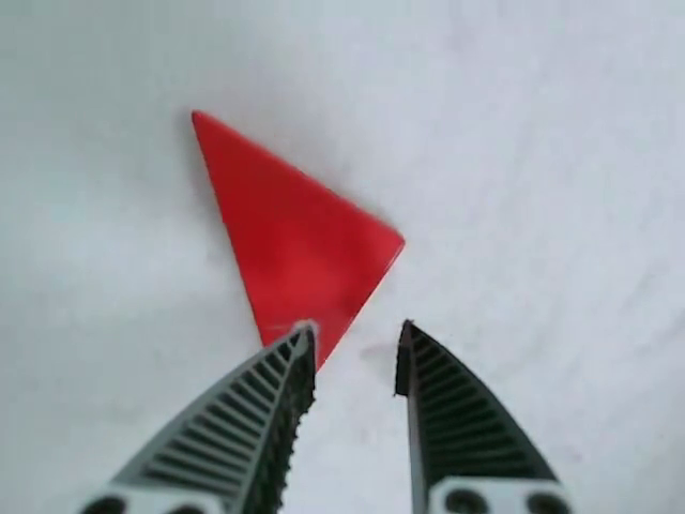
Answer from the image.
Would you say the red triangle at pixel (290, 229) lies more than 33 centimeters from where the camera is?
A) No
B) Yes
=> A) No
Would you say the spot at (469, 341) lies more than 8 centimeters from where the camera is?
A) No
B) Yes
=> B) Yes
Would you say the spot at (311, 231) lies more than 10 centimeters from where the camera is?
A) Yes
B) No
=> A) Yes
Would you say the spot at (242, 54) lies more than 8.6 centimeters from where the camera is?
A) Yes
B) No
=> A) Yes
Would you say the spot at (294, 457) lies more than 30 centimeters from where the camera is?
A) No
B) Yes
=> A) No
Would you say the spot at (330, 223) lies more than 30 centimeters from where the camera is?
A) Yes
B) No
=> B) No
